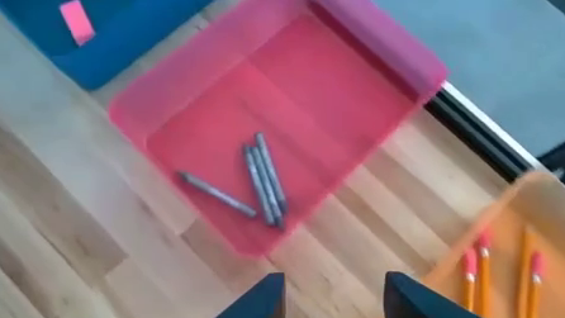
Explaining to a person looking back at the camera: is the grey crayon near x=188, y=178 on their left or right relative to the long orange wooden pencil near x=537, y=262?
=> Right.
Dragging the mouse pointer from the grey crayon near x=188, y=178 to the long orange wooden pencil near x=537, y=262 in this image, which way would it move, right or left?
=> Right.
